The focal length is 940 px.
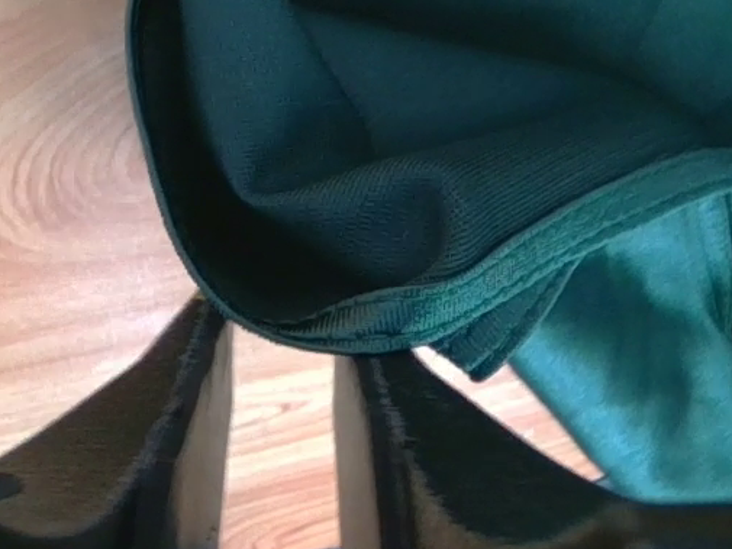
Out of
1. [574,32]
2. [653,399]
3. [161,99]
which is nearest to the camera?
[161,99]

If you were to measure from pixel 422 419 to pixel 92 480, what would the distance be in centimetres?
3.4

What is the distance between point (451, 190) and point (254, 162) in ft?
0.098

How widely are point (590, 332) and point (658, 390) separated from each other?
0.100ft

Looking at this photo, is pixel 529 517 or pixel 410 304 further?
pixel 410 304

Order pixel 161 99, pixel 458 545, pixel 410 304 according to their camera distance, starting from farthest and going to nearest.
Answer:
pixel 161 99 → pixel 410 304 → pixel 458 545

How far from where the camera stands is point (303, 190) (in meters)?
0.139

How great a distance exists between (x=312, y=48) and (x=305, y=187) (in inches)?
0.93

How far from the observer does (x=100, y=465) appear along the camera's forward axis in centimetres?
8.0

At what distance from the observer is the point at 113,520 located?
0.212 feet

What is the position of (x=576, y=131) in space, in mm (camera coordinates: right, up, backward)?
(33, 23, -152)

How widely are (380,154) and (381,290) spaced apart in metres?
0.036

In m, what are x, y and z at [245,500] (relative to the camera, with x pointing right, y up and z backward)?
(-0.035, -0.064, -0.273)

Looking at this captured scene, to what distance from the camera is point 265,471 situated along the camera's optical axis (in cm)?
26.4

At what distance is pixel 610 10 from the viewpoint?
17.7cm

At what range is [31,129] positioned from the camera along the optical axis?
0.164 meters

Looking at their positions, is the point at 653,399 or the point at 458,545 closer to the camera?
the point at 458,545

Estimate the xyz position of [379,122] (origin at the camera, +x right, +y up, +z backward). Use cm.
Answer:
(0.2, 2.5, -15.6)

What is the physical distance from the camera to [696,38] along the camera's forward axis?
18.7 centimetres

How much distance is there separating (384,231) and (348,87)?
0.102ft

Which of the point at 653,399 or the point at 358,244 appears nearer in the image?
the point at 358,244

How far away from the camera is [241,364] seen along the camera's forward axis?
0.228 m

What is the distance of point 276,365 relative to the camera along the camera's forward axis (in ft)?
0.762
